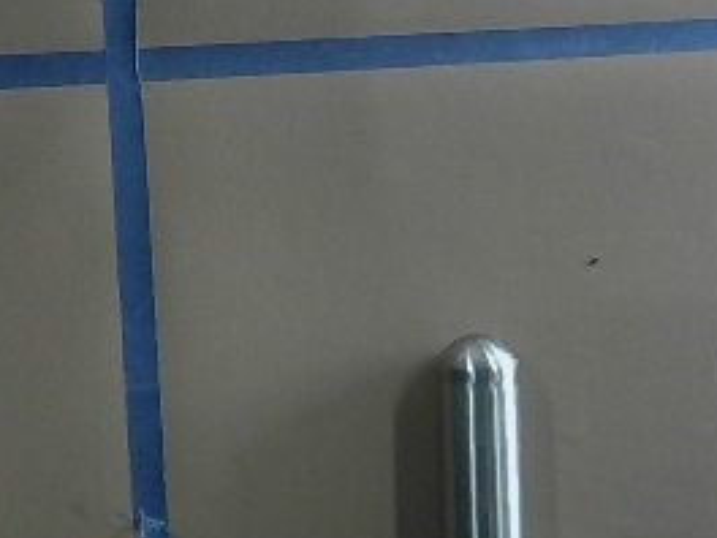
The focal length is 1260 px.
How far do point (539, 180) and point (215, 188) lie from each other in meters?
0.10

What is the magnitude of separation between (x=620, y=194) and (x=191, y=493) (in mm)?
154

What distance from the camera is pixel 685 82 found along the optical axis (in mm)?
381

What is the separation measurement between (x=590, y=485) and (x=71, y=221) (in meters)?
0.17

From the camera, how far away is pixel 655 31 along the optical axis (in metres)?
0.38

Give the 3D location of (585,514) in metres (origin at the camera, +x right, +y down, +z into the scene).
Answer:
(0.069, 0.074, 0.389)

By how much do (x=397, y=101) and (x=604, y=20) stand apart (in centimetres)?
6.8

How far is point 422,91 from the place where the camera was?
37.3 cm

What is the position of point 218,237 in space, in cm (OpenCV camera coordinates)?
(-4.1, -0.9, 37.1)

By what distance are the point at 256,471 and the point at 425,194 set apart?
94 millimetres

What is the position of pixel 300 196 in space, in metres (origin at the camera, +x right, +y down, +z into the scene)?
(-0.017, -0.021, 0.372)

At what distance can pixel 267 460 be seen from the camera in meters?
0.38

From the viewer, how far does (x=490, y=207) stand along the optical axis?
37.8cm

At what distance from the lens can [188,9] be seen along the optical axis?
1.195 ft

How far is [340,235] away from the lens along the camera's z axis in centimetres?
37.5

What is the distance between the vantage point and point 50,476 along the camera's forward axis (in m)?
0.37

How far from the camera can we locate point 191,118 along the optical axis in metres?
0.37

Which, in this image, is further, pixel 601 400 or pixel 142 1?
pixel 601 400

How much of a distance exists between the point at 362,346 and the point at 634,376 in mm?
84
